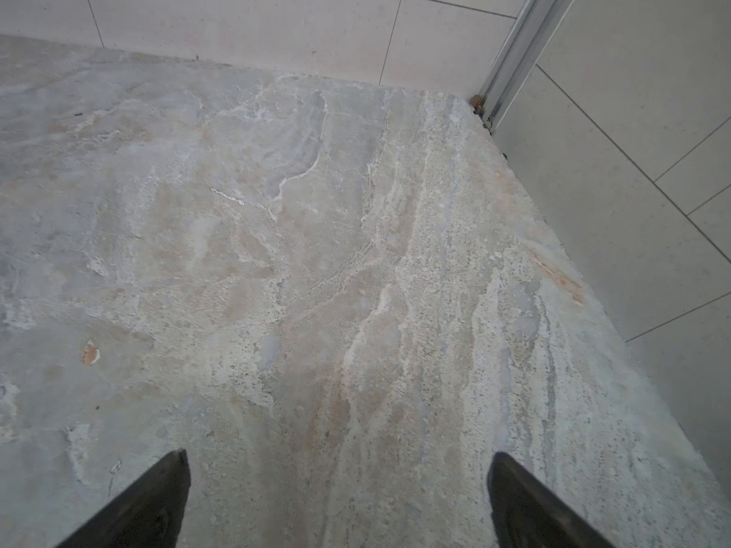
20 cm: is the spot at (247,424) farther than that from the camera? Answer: no
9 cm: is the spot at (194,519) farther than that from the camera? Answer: yes
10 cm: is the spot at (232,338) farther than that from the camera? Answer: yes
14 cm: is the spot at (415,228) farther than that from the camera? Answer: yes
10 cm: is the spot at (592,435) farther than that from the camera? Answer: yes
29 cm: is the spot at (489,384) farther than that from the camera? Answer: no
